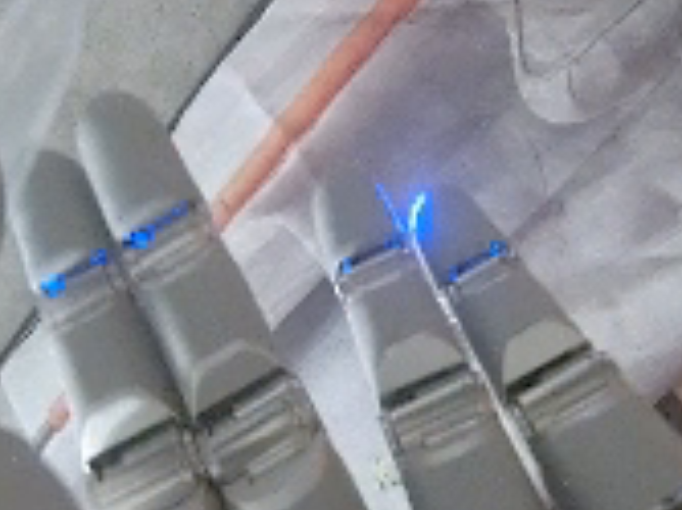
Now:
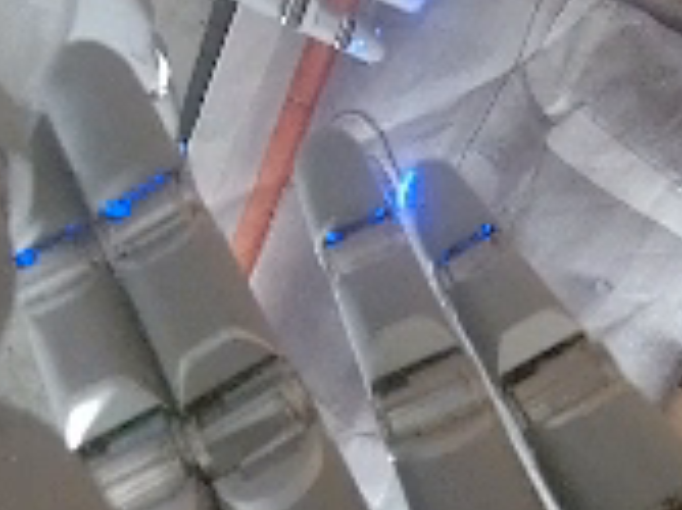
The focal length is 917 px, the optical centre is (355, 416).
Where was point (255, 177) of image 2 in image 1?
out of view
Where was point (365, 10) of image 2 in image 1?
out of view
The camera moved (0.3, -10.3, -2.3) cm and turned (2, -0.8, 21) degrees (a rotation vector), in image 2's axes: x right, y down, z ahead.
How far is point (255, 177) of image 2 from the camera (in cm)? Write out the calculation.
Match in image 1: out of view, so can't triangulate
Estimated depth ≈ 90.4 cm
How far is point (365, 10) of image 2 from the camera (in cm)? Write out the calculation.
Match in image 1: out of view, so can't triangulate
Estimated depth ≈ 42.0 cm
